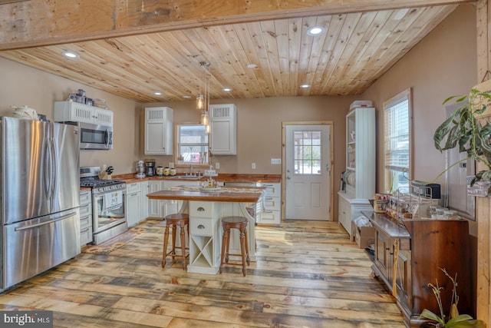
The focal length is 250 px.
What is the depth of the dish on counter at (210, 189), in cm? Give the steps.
Opposite edges: (200, 189), (221, 189)
Physical span ~ 28.0 cm
Apparent span = 221 - 200 = 21 px
Depth = focal length * physical span / apparent span = 250 * 28.0 / 21 = 333.3 cm
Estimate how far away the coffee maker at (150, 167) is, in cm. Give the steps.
Opposite edges: (149, 159), (150, 176)
Physical span ~ 38.9 cm
Apparent span = sqrt((150 - 149)**2 + (176 - 159)**2) = 17 px
Depth = focal length * physical span / apparent span = 250 * 38.9 / 17 = 572.1 cm
